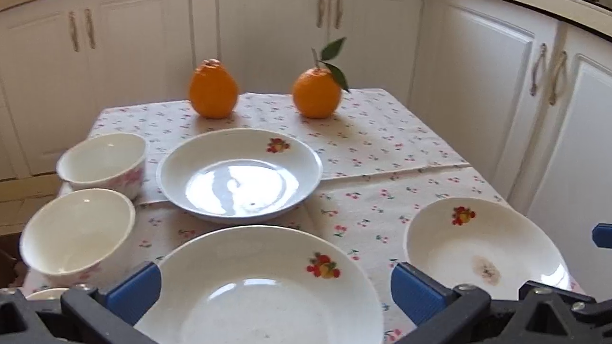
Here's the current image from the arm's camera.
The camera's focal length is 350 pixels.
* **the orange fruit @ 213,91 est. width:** 3.0 in
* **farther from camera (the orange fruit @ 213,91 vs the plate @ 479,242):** The orange fruit
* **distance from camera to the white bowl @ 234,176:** 16.8 in
